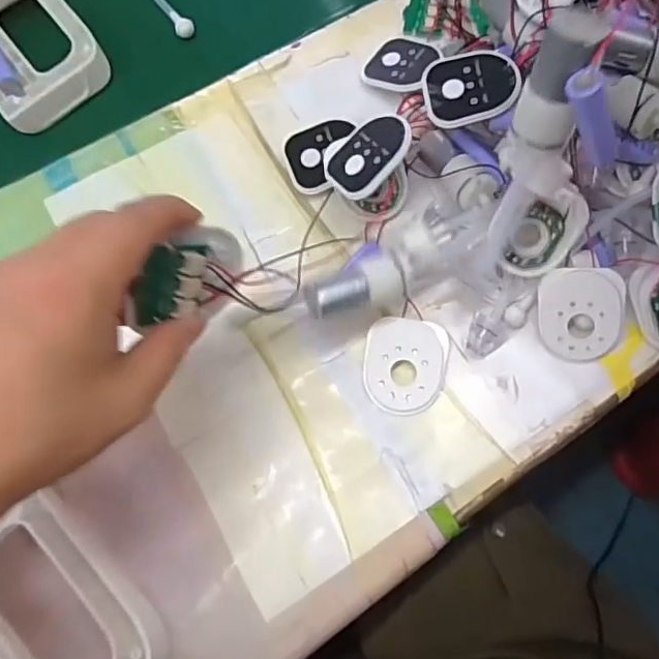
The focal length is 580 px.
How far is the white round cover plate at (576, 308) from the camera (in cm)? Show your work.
Opposite edges: (581, 267), (581, 362)
Physical size ≈ 5.6 cm
Apparent size = 362 - 267 = 95 px
Distance from the camera = focal length × physical size / apparent size = 580 × 5.6 / 95 = 34.2 cm
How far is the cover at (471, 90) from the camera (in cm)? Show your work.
Opposite edges: (421, 90), (520, 90)
Physical size ≈ 6.0 cm
Apparent size = 520 - 421 = 99 px
Distance from the camera = focal length × physical size / apparent size = 580 × 6.0 / 99 = 35.2 cm
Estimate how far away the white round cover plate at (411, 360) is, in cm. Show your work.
Opposite edges: (404, 317), (404, 416)
Physical size ≈ 5.9 cm
Apparent size = 416 - 317 = 99 px
Distance from the camera = focal length × physical size / apparent size = 580 × 5.9 / 99 = 34.6 cm
